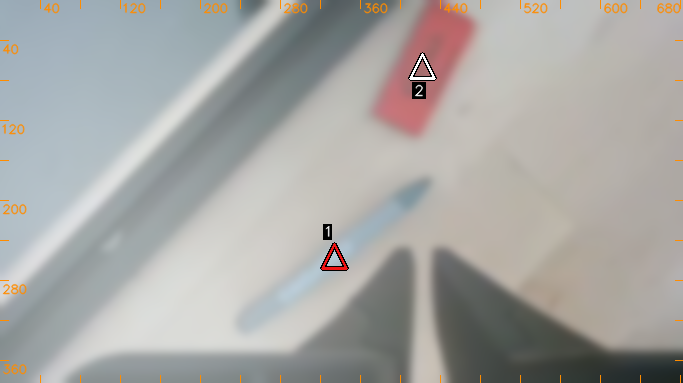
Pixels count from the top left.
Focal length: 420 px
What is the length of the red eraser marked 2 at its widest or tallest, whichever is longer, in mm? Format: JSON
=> {"value_mm": 47}
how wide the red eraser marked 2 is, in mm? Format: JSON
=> {"value_mm": 19}
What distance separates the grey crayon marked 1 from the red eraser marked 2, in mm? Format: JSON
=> {"value_mm": 76}
